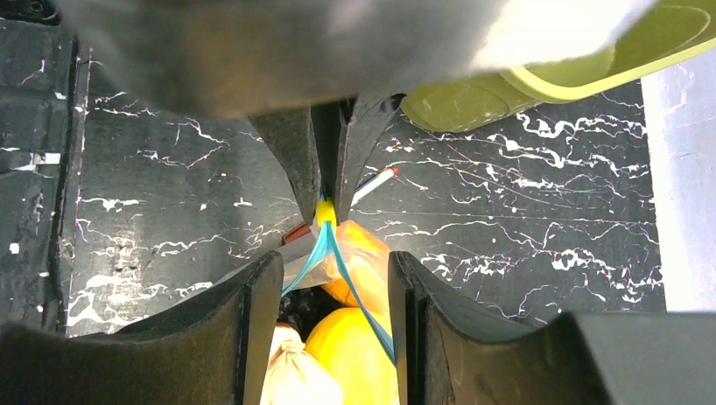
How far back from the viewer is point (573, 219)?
1.598 ft

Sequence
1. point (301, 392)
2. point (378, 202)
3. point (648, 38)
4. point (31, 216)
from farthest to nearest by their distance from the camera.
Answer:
point (648, 38) → point (378, 202) → point (31, 216) → point (301, 392)

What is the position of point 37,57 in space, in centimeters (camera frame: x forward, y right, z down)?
(31.1, -26.7, -12.1)

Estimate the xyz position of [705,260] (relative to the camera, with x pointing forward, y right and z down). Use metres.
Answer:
(0.509, 0.466, 0.078)

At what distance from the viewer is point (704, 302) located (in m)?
0.508

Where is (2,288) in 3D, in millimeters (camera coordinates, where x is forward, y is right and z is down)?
(283, -271, 65)

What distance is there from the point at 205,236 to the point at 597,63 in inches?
20.78

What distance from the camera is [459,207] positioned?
43.0 cm

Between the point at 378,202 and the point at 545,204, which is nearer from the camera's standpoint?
the point at 378,202

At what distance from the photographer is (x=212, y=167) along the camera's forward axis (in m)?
0.345

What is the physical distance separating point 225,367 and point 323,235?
0.079 meters

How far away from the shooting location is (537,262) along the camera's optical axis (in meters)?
0.458

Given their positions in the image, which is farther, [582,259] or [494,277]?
[582,259]

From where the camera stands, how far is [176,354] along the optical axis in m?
0.060

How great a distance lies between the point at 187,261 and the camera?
328 mm

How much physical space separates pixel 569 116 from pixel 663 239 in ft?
0.754

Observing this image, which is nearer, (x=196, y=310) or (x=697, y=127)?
(x=196, y=310)

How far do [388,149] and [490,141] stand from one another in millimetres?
137

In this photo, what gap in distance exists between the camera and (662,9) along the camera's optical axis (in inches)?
18.34

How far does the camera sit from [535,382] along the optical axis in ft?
0.139

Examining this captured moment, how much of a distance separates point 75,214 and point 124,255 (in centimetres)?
5.1

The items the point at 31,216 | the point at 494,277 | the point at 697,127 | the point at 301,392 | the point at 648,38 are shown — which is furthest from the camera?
the point at 697,127

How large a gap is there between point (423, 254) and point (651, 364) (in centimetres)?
38.1
